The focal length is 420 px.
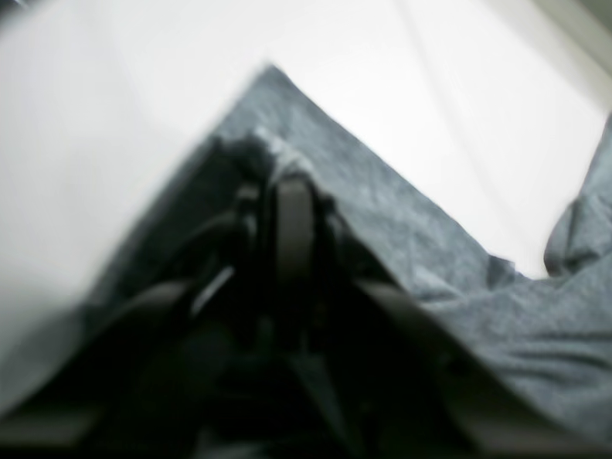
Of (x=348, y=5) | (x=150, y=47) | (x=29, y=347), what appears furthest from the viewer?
(x=348, y=5)

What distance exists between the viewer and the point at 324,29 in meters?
0.37

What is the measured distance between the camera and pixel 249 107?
31.3 cm

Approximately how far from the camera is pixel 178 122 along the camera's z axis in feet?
0.94

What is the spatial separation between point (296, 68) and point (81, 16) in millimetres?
161

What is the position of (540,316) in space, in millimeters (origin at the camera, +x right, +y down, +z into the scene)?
(194, 72, 362)

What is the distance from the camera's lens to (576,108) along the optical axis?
47.9 cm

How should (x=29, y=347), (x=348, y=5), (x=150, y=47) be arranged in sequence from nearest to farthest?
(x=29, y=347), (x=150, y=47), (x=348, y=5)

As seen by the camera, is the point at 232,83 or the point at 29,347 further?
the point at 232,83

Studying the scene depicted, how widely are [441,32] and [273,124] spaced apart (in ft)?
0.73

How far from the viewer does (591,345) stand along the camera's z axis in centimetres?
37.9

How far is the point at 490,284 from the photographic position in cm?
35.5

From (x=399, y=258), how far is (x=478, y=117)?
17.8 centimetres

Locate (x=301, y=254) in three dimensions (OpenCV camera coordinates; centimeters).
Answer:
(-0.1, 0.6, 10.2)

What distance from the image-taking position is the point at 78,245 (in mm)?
239

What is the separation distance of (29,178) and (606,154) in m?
0.55

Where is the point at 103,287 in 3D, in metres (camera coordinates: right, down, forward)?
(-0.119, 0.034, 0.238)

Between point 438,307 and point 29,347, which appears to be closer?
point 29,347

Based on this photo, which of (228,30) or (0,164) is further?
(228,30)

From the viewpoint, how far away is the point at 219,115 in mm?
301

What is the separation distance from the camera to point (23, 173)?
237 mm

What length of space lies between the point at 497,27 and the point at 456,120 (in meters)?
0.15

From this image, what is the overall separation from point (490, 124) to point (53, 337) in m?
0.40
